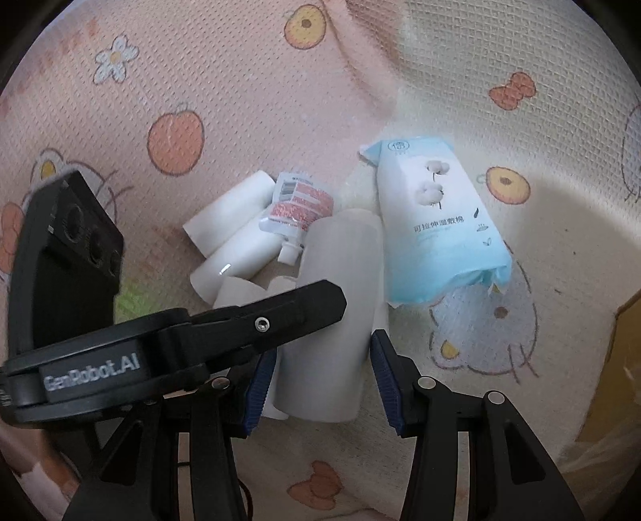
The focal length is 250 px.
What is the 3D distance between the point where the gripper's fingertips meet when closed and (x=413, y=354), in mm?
94

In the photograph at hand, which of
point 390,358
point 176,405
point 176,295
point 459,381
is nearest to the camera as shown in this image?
point 176,405

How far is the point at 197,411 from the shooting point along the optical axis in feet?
0.186

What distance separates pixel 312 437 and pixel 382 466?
62 mm

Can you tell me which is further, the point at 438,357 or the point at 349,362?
the point at 438,357

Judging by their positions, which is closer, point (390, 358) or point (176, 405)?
point (176, 405)

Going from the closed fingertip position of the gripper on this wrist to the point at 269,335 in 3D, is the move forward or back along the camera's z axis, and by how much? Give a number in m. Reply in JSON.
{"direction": "back", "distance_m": 0.051}

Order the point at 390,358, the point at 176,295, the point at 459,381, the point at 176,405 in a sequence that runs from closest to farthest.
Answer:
1. the point at 176,405
2. the point at 390,358
3. the point at 459,381
4. the point at 176,295

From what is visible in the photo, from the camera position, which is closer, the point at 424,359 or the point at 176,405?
the point at 176,405

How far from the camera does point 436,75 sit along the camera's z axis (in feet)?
0.529

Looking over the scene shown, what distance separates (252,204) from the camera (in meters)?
0.216

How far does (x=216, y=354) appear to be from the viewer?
63 millimetres

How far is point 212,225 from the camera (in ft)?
0.702

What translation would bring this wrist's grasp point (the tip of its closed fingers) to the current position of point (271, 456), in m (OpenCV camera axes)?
(-0.041, 0.110, 0.022)

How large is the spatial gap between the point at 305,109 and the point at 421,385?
0.253 metres

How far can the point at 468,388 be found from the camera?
6.00 inches

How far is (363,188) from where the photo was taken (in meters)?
0.263

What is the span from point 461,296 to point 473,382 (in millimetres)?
75

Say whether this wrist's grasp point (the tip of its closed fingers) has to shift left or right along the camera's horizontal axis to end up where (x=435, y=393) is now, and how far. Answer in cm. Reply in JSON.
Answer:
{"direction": "right", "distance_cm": 3.6}

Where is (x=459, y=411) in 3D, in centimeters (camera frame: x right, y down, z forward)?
(4.5, 4.5, 6.1)

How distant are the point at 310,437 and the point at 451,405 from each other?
0.141 meters

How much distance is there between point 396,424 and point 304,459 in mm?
135

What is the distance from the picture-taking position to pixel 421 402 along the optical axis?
0.067 m

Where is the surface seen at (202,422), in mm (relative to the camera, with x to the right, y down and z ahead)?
(-33, 42, 53)

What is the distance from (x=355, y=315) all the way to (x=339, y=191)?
18.8 centimetres

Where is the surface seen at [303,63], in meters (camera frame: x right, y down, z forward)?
(-0.016, -0.187, 0.162)

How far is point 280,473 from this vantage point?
0.468ft
